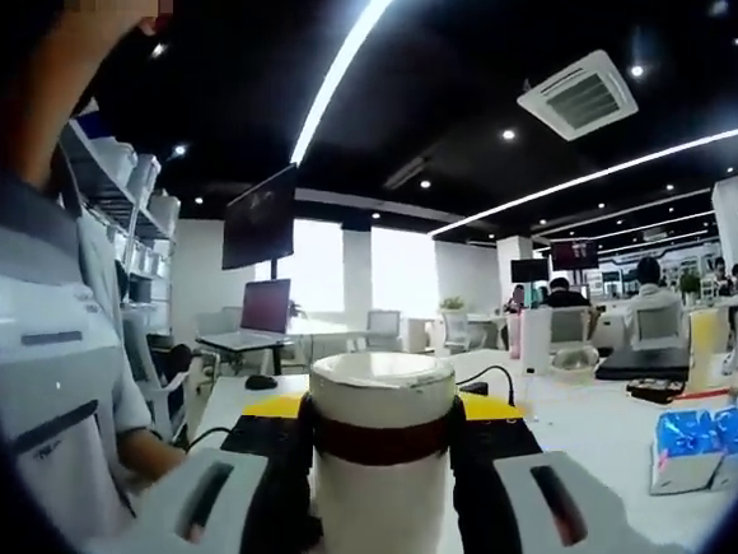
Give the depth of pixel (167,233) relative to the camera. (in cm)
Around 252.3 cm
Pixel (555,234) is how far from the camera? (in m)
Around 5.098 m
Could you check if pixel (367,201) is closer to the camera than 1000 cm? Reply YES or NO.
YES
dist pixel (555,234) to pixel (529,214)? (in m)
Around 1.009 m
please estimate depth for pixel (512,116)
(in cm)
Around 228.0 cm
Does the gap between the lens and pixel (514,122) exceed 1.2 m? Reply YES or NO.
YES
